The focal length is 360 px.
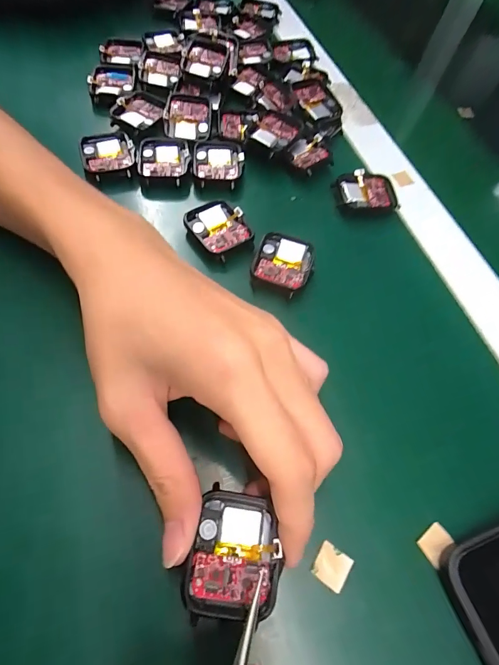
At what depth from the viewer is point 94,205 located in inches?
7.35

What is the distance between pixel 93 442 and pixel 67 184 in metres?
0.136

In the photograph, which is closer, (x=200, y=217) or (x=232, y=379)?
(x=232, y=379)

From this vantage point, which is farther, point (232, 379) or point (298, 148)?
point (298, 148)

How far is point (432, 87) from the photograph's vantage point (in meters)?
0.767

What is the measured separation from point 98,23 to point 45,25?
52 millimetres

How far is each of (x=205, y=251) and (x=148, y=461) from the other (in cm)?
13.8

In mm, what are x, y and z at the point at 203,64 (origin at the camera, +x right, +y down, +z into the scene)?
(-40, -233, 314)

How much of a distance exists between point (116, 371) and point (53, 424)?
0.064 meters

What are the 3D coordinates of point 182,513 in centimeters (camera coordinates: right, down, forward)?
(-2.6, 7.1, 14.3)

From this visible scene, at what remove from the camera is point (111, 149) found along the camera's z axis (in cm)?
27.7

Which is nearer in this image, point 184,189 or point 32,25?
point 184,189

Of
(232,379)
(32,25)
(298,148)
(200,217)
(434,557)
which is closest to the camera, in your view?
(232,379)

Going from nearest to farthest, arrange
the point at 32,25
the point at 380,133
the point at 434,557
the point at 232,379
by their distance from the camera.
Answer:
1. the point at 232,379
2. the point at 434,557
3. the point at 380,133
4. the point at 32,25

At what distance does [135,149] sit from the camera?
26.8cm

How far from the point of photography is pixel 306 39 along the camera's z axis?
35.9 centimetres

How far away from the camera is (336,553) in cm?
16.9

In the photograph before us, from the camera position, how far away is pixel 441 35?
0.665 m

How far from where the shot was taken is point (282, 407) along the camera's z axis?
136mm

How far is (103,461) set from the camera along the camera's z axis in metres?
0.181

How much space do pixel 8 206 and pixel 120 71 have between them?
8.21 inches

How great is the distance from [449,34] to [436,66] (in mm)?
59

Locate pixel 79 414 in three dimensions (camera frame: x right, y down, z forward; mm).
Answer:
(-87, 42, 184)
